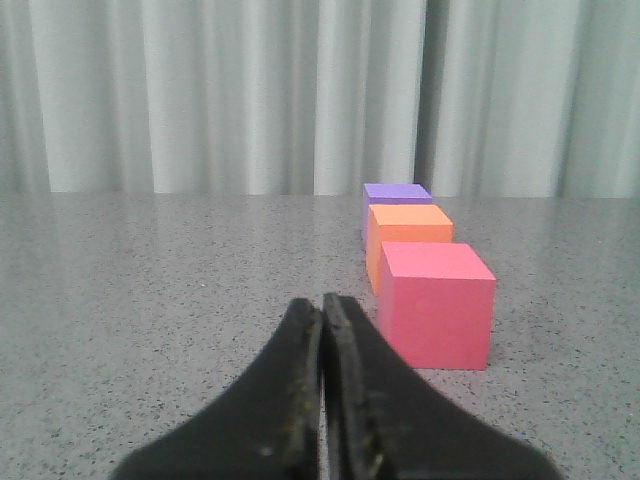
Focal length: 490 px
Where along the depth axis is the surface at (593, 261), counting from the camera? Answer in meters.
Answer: 0.481
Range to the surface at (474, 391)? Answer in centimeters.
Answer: 28.2
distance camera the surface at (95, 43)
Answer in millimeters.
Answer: 682
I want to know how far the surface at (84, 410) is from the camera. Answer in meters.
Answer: 0.261
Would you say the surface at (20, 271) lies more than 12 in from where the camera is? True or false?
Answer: true
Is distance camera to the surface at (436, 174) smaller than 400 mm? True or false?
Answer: false
